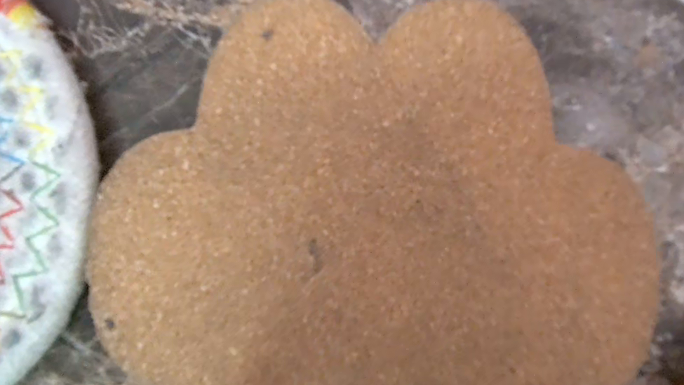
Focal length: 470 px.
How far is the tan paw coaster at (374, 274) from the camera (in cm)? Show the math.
Physical span ≈ 11.9 cm
Opposite edges: (91, 299), (656, 299)
Span in pixels = 656 - 91 = 565 px
Distance from the camera = focal length × physical span / span in pixels = 470 × 11.9 / 565 = 9.9 cm
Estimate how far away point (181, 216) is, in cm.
9.9
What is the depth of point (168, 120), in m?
0.106
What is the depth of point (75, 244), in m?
0.098
